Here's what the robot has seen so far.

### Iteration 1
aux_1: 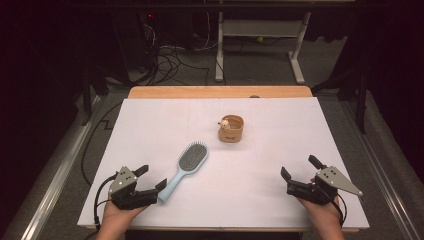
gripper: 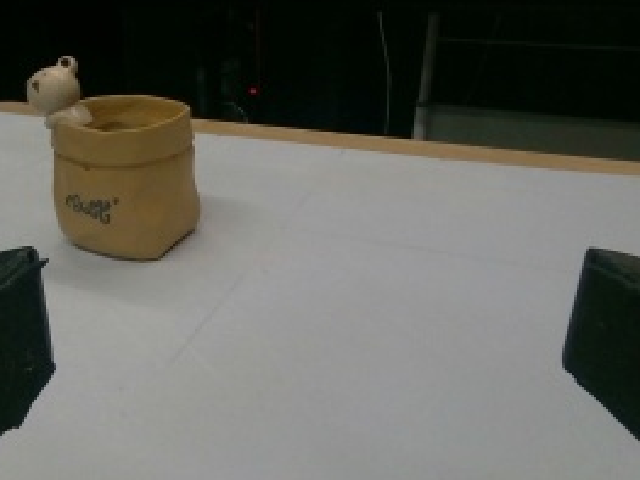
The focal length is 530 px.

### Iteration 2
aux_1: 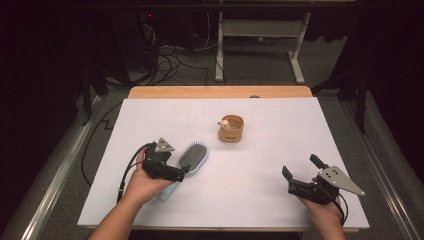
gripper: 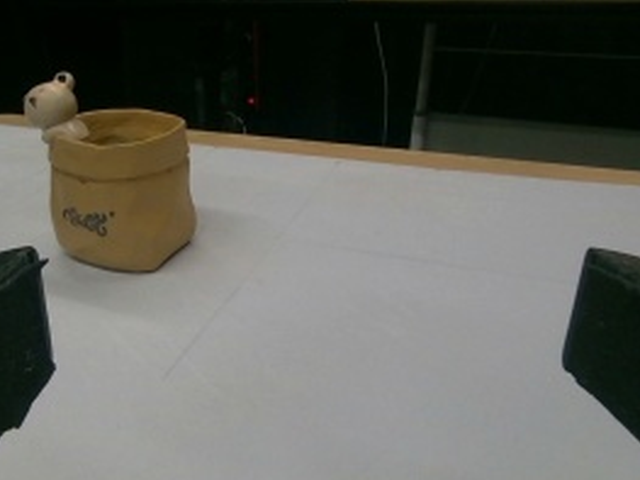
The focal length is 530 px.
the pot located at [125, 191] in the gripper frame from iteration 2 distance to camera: 269 mm
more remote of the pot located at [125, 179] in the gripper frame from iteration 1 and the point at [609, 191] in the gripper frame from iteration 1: The point at [609, 191] in the gripper frame from iteration 1
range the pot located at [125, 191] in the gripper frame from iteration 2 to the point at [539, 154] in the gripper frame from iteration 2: 1606 mm
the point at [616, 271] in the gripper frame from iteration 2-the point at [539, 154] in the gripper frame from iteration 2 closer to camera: The point at [616, 271] in the gripper frame from iteration 2
